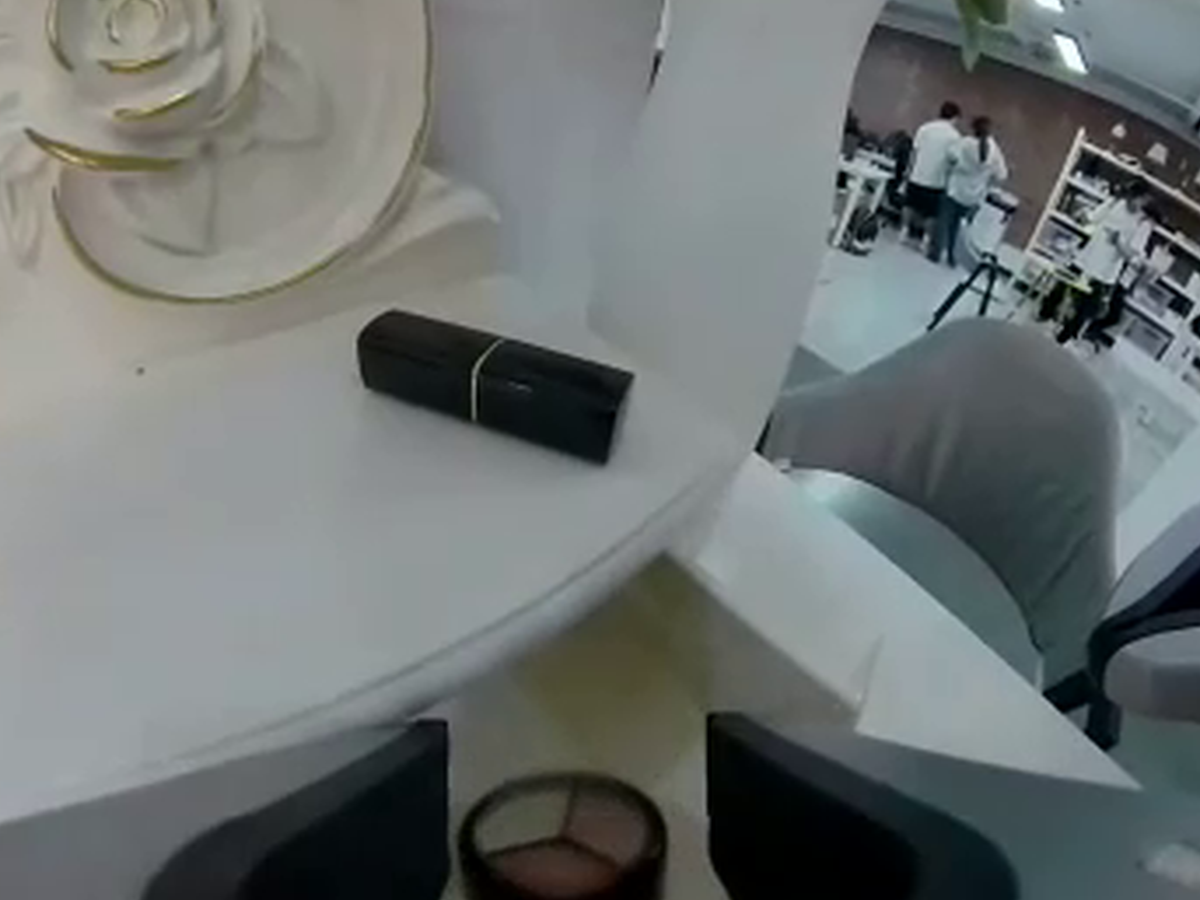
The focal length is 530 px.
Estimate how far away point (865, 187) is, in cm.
415.8
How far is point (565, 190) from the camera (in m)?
0.24
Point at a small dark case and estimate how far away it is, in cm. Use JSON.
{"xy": [516, 390], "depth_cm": 13.0}
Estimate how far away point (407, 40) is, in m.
0.13
